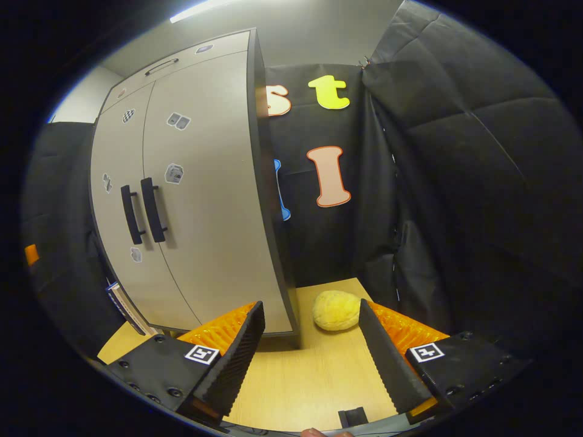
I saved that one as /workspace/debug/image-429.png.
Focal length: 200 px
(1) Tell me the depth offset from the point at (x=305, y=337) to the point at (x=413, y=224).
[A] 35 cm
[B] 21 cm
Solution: B
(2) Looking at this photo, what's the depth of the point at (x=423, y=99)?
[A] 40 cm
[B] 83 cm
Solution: A
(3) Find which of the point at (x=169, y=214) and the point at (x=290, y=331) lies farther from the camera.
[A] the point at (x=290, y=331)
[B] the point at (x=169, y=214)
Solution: A
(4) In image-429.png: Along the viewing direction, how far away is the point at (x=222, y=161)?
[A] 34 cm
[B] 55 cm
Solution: A
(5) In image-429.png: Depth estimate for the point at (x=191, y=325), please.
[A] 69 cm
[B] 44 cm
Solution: B
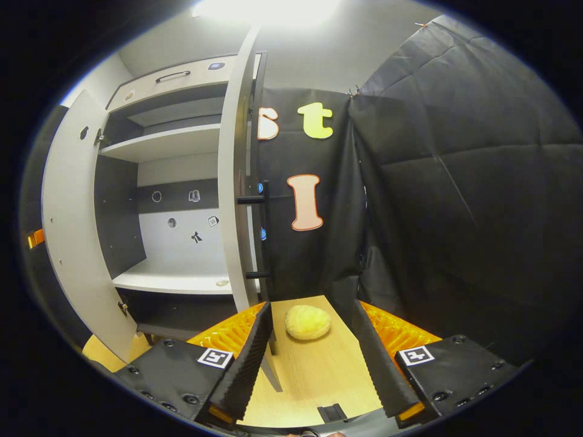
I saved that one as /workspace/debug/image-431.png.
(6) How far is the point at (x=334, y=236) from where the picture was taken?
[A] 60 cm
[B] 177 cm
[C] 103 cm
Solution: C
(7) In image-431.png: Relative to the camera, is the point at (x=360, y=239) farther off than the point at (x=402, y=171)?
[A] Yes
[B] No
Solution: A
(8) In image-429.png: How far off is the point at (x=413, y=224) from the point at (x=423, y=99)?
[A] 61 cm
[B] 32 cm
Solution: A
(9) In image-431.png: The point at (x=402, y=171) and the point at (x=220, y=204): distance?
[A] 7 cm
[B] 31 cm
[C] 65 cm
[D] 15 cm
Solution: C
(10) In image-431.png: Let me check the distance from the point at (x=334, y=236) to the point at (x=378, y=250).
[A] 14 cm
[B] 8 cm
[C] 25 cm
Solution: C
